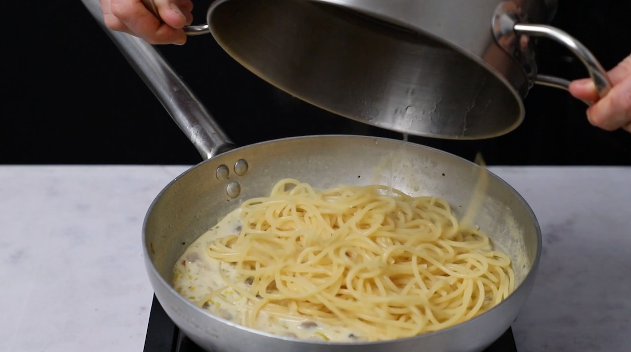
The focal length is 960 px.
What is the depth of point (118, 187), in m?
0.953
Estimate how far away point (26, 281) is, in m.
0.813
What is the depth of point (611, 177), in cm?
96.8
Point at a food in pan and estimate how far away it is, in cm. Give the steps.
Position in the image: (344, 264)
Opposite edges: (175, 264), (511, 269)
Size in the image = √((511 - 175)² + (269 - 264)²) = 336 px
True size ≈ 25.9 cm
Depth = focal length · true size / size in the image = 960 · 25.9 / 336 = 74.0 cm
